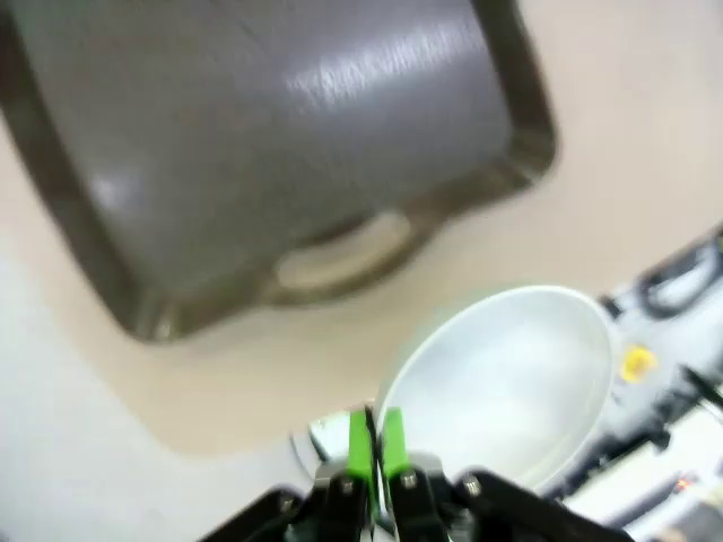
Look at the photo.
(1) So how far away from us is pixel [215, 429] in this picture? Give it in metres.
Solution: 0.289 metres.
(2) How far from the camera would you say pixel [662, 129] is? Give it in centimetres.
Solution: 24.5 centimetres.
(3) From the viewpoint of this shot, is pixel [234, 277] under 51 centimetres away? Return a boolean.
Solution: True
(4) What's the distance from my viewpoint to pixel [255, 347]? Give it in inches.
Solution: 10.4 inches.
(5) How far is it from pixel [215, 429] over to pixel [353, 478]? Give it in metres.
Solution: 0.231 metres.
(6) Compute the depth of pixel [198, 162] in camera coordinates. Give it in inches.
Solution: 8.3 inches.
